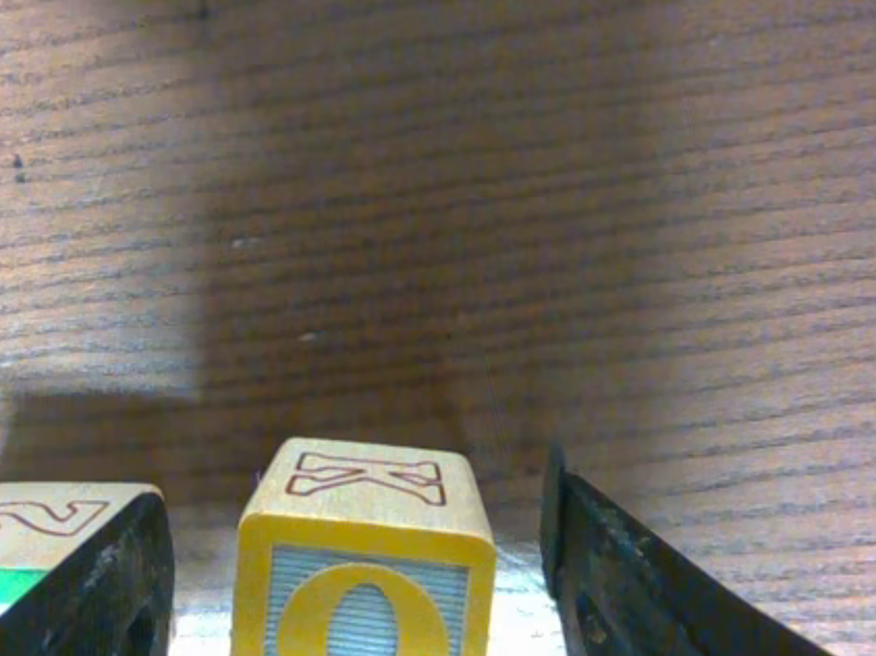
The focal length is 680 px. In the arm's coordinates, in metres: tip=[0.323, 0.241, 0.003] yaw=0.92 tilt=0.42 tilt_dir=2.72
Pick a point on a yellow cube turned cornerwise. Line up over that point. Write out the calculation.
Yellow cube turned cornerwise: pixel (366, 540)
Where the gripper would land: (343, 549)
Error right in the image ≈ 0.005 m
Error up in the image ≈ 0.009 m
Image right, in the arm's axes = (cos(yaw), sin(yaw)) = (cos(0.92), sin(0.92)) = (0.606, 0.796)
Image up, in the arm's axes = (-sin(yaw), cos(yaw)) = (-0.796, 0.606)
Move = error right * image right + error up * image up = 0.005 * (0.606, 0.796) + 0.009 * (-0.796, 0.606) = (-0.004, 0.009) m
Target = tip + move = (0.323, 0.241) + (-0.004, 0.009) = (0.319, 0.250) m
Length of the move = sqrt((-0.004)^2 + 0.009^2) = 0.010 m
Lined up before the move (within 0.02 m)? 0.010 < 0.02, so yes
